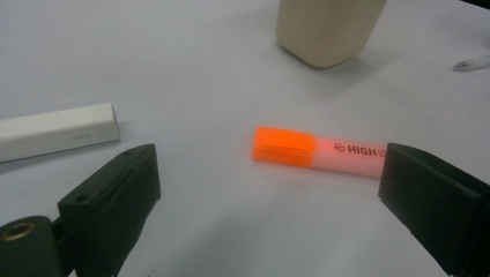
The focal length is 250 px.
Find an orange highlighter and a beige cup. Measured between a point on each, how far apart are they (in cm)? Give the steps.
Orange highlighter: at (284, 147), depth ≈ 16.5 cm
Beige cup: at (324, 27), depth ≈ 22.1 cm
Gap in the image plane ≈ 11.3 cm
Depth gap = 22.1 - 16.5 = 5.6 cm
Distance = √(gap in the image plane² + depth gap²) = √(11.3² + 5.6²) = 12.6 cm
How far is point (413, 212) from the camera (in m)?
0.076
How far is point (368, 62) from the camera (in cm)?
27.9
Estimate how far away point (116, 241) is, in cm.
6.4
